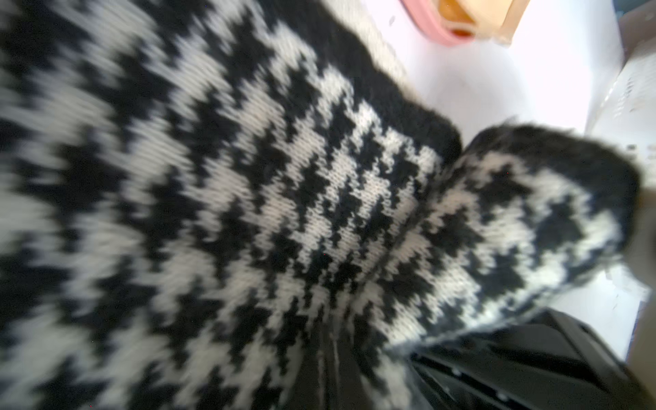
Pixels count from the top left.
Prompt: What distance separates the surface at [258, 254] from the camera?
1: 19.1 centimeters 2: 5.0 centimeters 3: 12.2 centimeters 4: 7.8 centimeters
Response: 4

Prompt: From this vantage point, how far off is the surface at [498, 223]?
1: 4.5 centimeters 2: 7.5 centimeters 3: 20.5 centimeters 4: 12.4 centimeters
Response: 2

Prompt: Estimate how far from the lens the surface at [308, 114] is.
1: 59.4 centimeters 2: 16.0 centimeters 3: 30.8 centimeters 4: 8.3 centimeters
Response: 4

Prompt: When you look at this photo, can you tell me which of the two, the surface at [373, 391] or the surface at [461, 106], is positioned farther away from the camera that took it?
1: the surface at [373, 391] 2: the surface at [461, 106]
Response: 2

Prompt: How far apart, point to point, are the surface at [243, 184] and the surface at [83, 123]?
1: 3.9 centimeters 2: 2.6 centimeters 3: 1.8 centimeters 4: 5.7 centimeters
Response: 1

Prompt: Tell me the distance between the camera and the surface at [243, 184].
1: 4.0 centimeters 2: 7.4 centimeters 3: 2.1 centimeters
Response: 2

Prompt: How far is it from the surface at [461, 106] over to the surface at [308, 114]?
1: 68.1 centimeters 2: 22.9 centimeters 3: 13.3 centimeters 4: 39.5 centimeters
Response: 3

